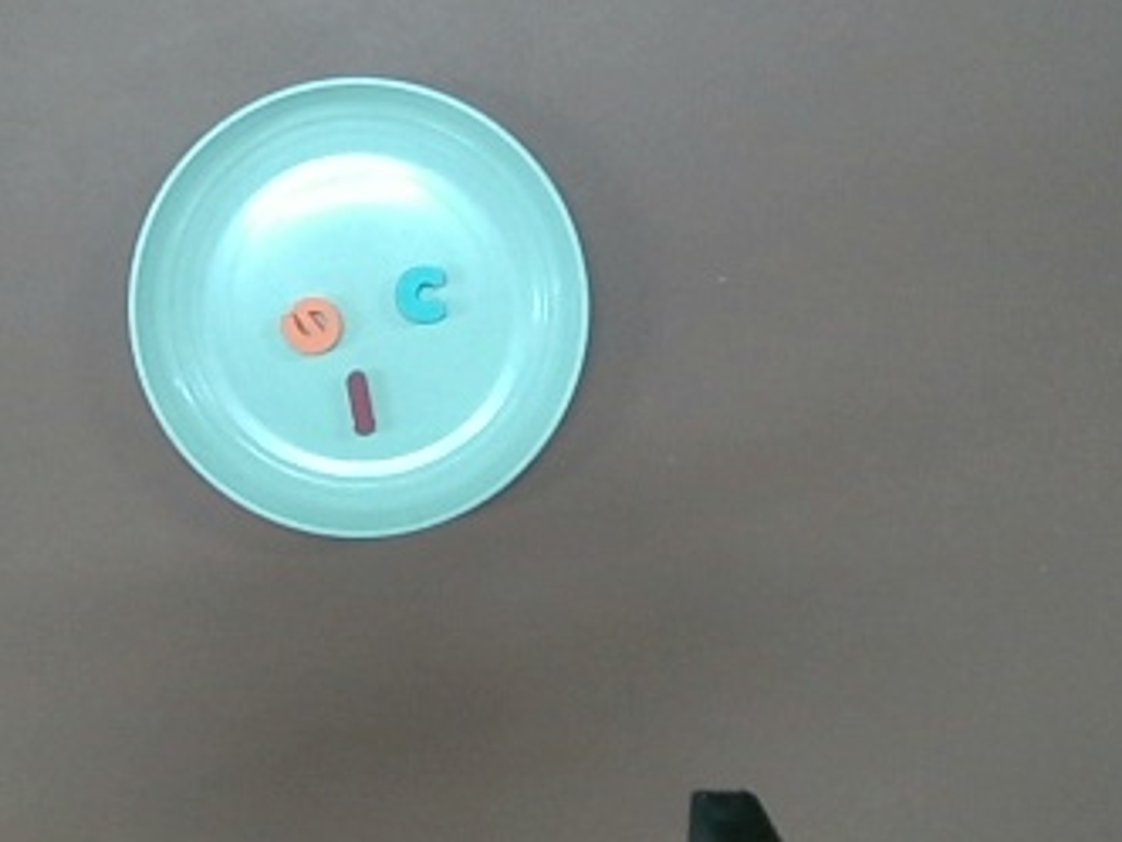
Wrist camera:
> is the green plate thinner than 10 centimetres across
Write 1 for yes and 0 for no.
0
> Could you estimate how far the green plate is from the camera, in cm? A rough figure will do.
Estimated at 57 centimetres.
